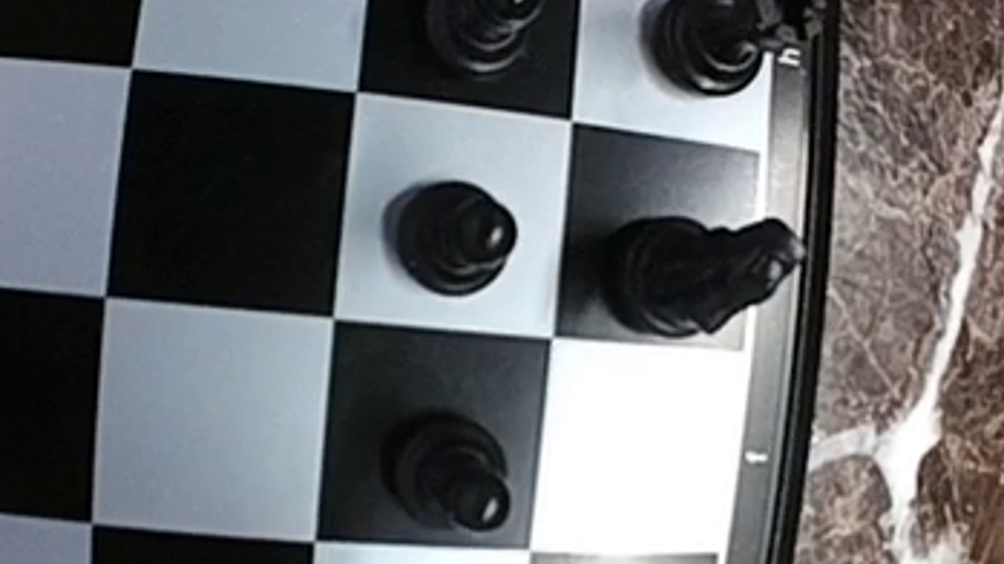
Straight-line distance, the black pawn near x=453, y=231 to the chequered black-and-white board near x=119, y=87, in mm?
about 50 mm
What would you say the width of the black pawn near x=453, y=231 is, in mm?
about 16 mm
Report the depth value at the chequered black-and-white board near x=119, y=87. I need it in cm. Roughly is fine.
about 13 cm
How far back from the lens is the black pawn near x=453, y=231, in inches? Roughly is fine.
about 5 in
